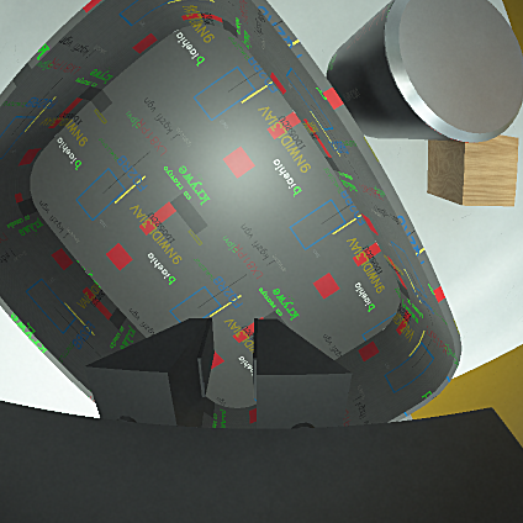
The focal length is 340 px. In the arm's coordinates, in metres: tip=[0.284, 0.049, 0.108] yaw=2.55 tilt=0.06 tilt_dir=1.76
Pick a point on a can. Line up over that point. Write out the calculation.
Can: at (432, 68)
Spot straight below the gripper: (239, 236)
Offset right in the picture ≈ 0.075 m
Offset up in the picture ≈ 0.098 m
Picture right, in the arm's axes = (cos(yaw), sin(yaw)) = (cos(2.55), sin(2.55)) = (-0.830, 0.558)
Picture up, in the arm's axes = (-sin(yaw), cos(yaw)) = (-0.558, -0.830)
Move = offset right × picture right + offset up × picture up = 0.075 × (-0.830, 0.558) + 0.098 × (-0.558, -0.830) = (-0.117, -0.039) m
Target = tip + move = (0.284, 0.049) + (-0.117, -0.039) = (0.167, 0.010) m
Length of the move = √((-0.117)² + (-0.039)²) = 0.123 m
Lined up already (within 0.02 m)? 0.123 ≥ 0.02, so no
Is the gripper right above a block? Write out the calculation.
Block: at (474, 172)
Spot straight below the gripper: (239, 236)
Offset right in the picture ≈ 0.146 m
Offset up in the picture ≈ 0.057 m
Picture right, in the arm's axes = (cos(yaw), sin(yaw)) = (cos(2.55), sin(2.55)) = (-0.830, 0.558)
Picture up, in the arm's axes = (-sin(yaw), cos(yaw)) = (-0.558, -0.830)
Move = offset right × picture right + offset up × picture up = 0.146 × (-0.830, 0.558) + 0.057 × (-0.558, -0.830) = (-0.153, 0.034) m
Target = tip + move = (0.284, 0.049) + (-0.153, 0.034) = (0.131, 0.083) m
Length of the move = √((-0.153)² + 0.034²) = 0.157 m
Lined up (within 0.02 m)? 0.157 ≥ 0.02, so no
